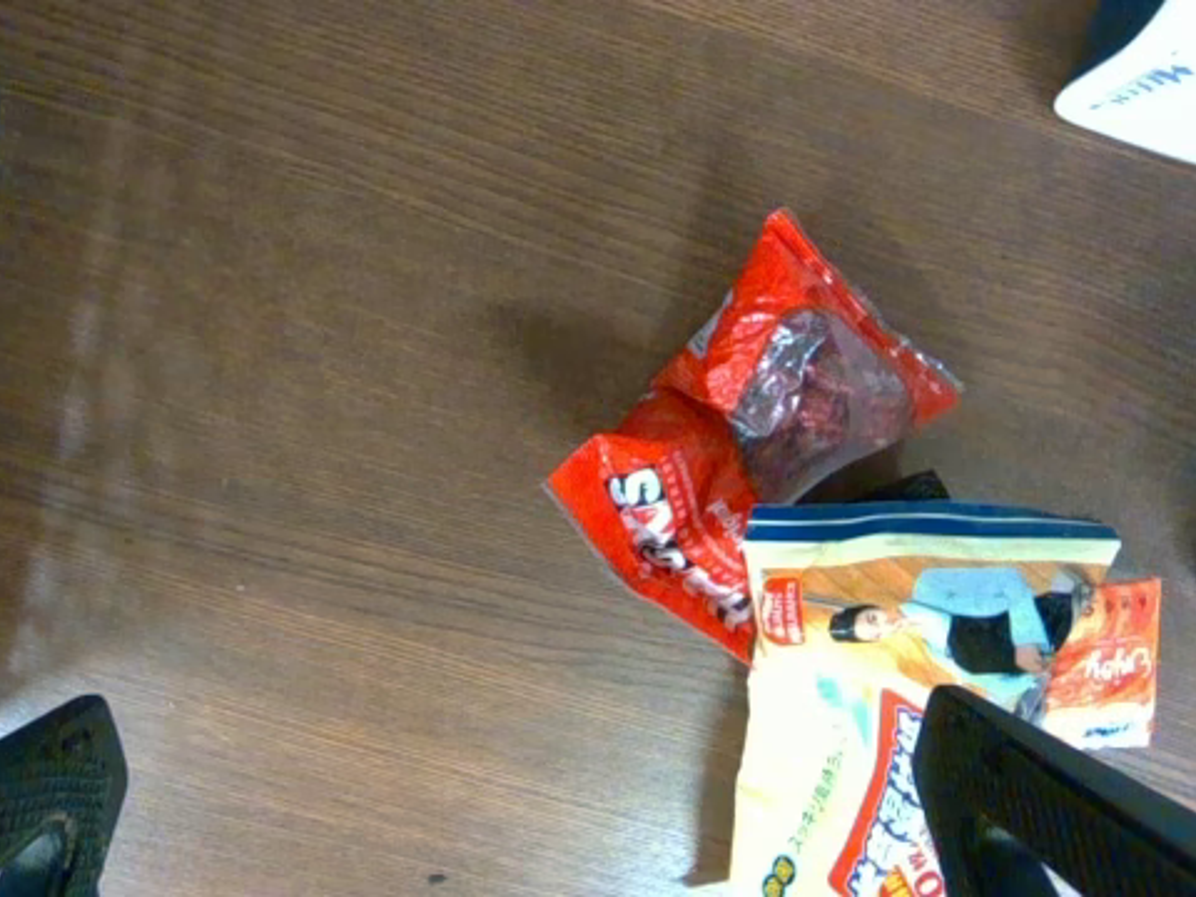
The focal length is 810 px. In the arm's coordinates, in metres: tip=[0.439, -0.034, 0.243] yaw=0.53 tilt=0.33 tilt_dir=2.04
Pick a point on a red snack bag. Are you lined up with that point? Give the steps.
Red snack bag: pixel (798, 387)
Where the gripper would land: (509, 456)
Gap right in the image ≈ 0.109 m
Gap up in the image ≈ 0.032 m
Image right, in the arm's axes = (cos(yaw), sin(yaw)) = (cos(0.53), sin(0.53)) = (0.863, 0.506)
Image up, in the arm's axes = (-sin(yaw), cos(yaw)) = (-0.506, 0.863)
Move = gap right × image right + gap up × image up = 0.109 × (0.863, 0.506) + 0.032 × (-0.506, 0.863) = (0.078, 0.083) m
New position = tip + move = (0.439, -0.034) + (0.078, 0.083) = (0.517, 0.049) m
Distance to move = √(0.078² + 0.083²) = 0.114 m
Lined up (within 0.02 m)? 0.114 ≥ 0.02, so no
